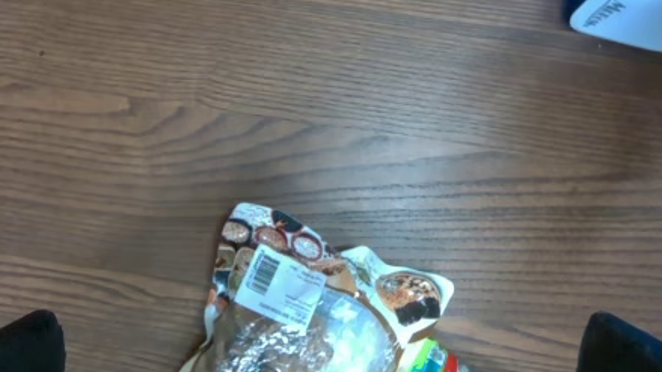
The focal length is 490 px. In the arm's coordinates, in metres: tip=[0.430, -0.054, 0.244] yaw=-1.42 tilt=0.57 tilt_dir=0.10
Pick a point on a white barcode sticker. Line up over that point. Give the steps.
White barcode sticker: at (279, 291)
Going straight down, the gripper lands at: (302, 257)
Gap right in the picture ~ -0.014 m
Gap up in the picture ~ -0.021 m
Picture right, in the arm's axes = (cos(yaw), sin(yaw)) = (cos(-1.42), sin(-1.42)) = (0.150, -0.989)
Picture up, in the arm's axes = (-sin(yaw), cos(yaw)) = (0.989, 0.150)
Move = gap right * picture right + gap up * picture up = -0.014 * (0.150, -0.989) + (-0.021) * (0.989, 0.150) = (-0.023, 0.011) m
Goal = tip + move = (0.430, -0.054) + (-0.023, 0.011) = (0.407, -0.043) m
Distance to move = sqrt((-0.023)**2 + 0.011**2) = 0.025 m
Lined up already (within 0.02 m)? 0.025 >= 0.02, so no
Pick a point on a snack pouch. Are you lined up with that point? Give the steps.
Snack pouch: at (323, 315)
Going straight down, the gripper lands at: (302, 257)
Gap right in the picture ~ 0.013 m
Gap up in the picture ~ -0.035 m
Picture right, in the arm's axes = (cos(yaw), sin(yaw)) = (cos(-1.42), sin(-1.42)) = (0.150, -0.989)
Picture up, in the arm's axes = (-sin(yaw), cos(yaw)) = (0.989, 0.150)
Move = gap right * picture right + gap up * picture up = 0.013 * (0.150, -0.989) + (-0.035) * (0.989, 0.150) = (-0.033, -0.018) m
Goal = tip + move = (0.430, -0.054) + (-0.033, -0.018) = (0.397, -0.072) m
Distance to move = sqrt((-0.033)**2 + (-0.018)**2) = 0.038 m
Lined up (within 0.02 m)? 0.038 >= 0.02, so no
